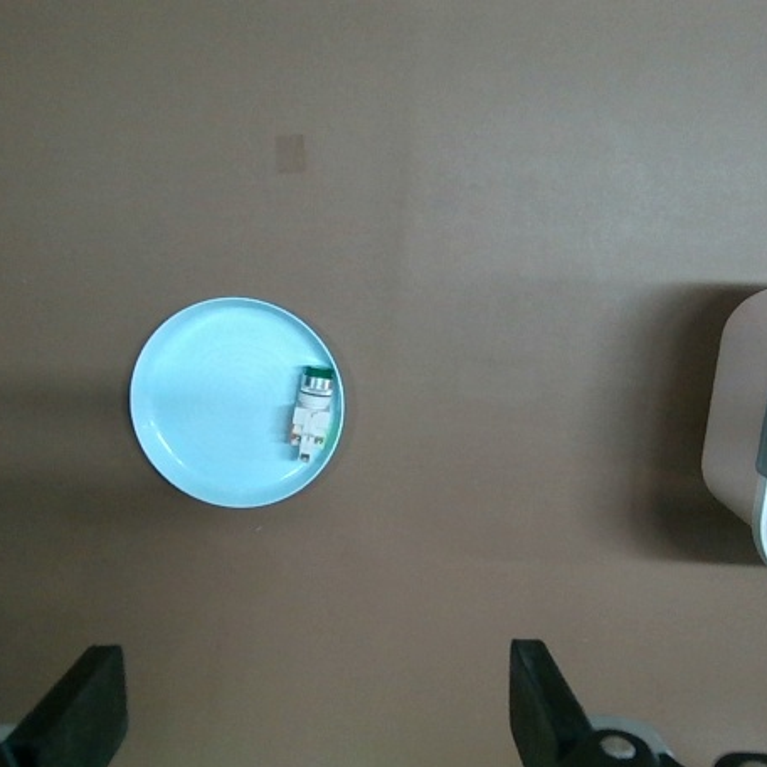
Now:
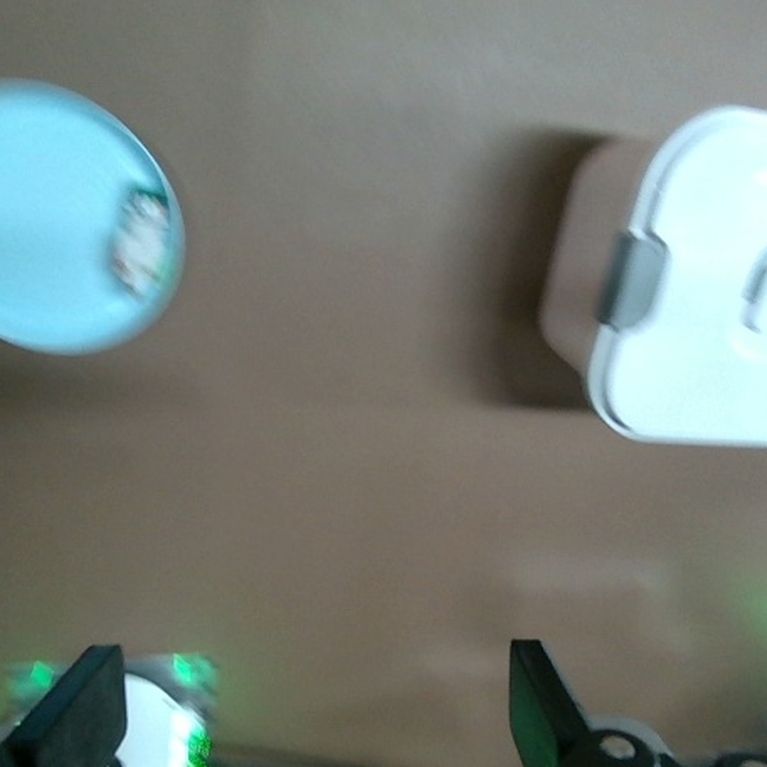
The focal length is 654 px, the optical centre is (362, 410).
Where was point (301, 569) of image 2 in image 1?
[461, 728]
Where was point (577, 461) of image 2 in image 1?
[763, 620]
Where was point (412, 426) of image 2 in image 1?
[571, 579]
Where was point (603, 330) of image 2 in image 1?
[766, 482]
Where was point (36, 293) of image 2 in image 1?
[224, 459]
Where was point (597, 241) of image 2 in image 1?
[752, 392]
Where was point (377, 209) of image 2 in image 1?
[523, 371]
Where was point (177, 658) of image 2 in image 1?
out of view
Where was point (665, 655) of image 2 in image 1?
out of view
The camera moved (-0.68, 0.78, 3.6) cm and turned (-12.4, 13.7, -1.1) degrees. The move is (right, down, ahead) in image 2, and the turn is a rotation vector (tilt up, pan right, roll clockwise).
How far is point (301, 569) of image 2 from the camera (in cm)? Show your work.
Same point in image 1: (461, 728)
Lens distortion: small
Corrected for the turn = (461, 728) rotated by (12.4, -13.7, 1.1) degrees = (297, 566)
Parallax in x = 297 - 301 = -4 px, too small to triangulate
Depth ≈ 66.5 cm
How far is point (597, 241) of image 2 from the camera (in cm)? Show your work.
Same point in image 1: (752, 392)
Lens distortion: small
Corrected for the turn = (752, 392) rotated by (12.4, -13.7, 1.1) degrees = (572, 262)
Parallax in x = 572 - 597 = -25 px
Pixels from centre = 572 - 362 = 210 px
Depth = (focal length * move right - pixels from centre * move ahead) / parallax = (654 * (-0.68) - 210 * 3.6) / (-25) = (-444.72 - 756) / (-25) = -1200.72 / (-25) = 48.0 cm
